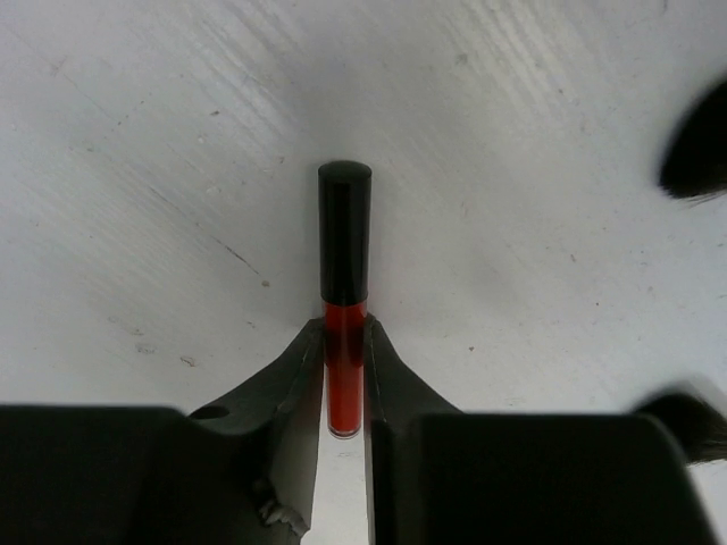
The camera sees pixel <94, 243> at a depth of 13.0 cm.
The camera sees the red makeup stick at <344, 341> at a depth of 13.7 cm.
The camera sees pixel <126, 475> at a depth of 3.1 cm.
